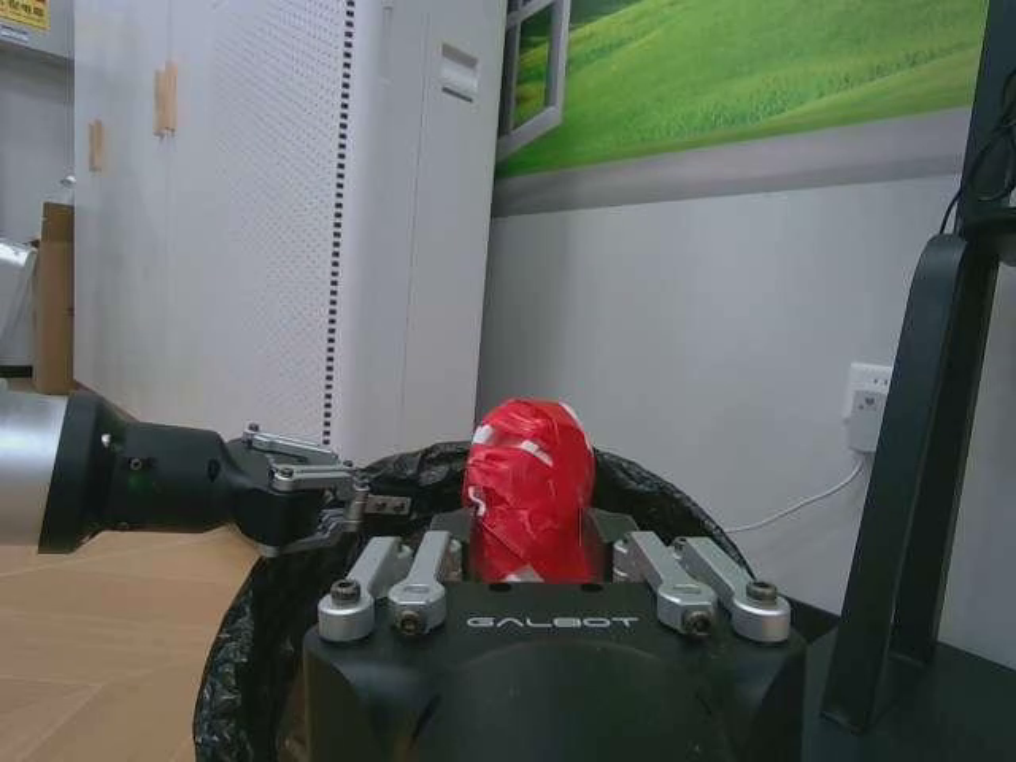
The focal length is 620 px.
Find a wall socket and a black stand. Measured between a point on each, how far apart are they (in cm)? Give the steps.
Wall socket: at (869, 381), depth ≈ 87.2 cm
Black stand: at (886, 642), depth ≈ 60.4 cm
Gap across the image ≈ 29.5 cm
Depth gap = 87.2 − 60.4 = 26.8 cm
Straight-line distance = √(gap across the image² + depth gap²) = √(29.5² + 26.8²) = 39.9 cm
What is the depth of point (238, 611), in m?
0.281
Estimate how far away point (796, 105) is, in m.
0.939
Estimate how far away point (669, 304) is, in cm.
111.0
